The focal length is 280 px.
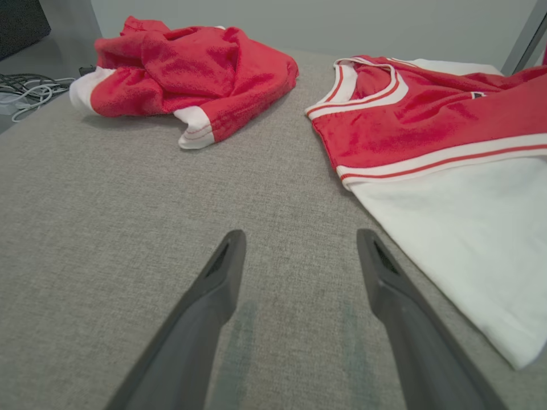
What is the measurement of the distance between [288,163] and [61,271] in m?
0.140

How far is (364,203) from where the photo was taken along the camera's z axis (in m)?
0.163

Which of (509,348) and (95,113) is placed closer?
(509,348)

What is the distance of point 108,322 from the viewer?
0.431 feet

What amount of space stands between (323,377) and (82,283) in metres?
0.124

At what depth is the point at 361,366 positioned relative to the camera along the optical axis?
11.2 cm

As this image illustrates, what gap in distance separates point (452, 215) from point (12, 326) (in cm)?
23.3

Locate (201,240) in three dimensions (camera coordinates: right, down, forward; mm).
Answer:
(-38, 19, 155)

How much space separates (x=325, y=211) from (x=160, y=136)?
139 mm

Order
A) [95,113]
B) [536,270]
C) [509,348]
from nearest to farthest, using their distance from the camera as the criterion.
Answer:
[509,348]
[536,270]
[95,113]

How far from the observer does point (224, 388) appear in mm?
112

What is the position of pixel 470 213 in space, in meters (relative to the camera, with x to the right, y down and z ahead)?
(0.118, 0.005, 0.153)

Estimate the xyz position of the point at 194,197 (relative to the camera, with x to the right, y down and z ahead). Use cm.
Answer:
(-4.8, -0.4, 17.5)

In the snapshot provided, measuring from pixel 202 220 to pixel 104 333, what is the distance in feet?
0.228

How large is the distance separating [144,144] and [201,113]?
0.051m

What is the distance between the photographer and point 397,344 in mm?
67

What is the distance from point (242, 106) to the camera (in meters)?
0.209

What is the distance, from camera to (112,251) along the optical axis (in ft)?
0.508

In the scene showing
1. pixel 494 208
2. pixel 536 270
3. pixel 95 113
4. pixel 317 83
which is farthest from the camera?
pixel 317 83

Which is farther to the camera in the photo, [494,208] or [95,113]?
[95,113]

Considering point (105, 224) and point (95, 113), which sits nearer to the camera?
point (105, 224)

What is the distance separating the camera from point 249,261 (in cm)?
14.5

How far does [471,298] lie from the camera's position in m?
0.123
